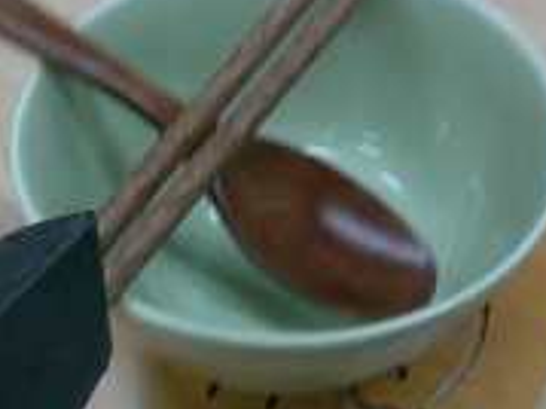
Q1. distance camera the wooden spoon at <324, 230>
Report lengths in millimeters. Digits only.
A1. 170

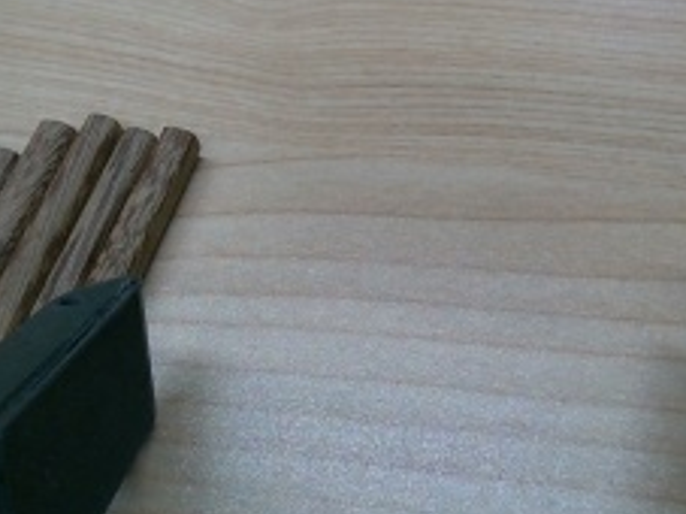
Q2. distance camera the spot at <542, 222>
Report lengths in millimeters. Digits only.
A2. 115

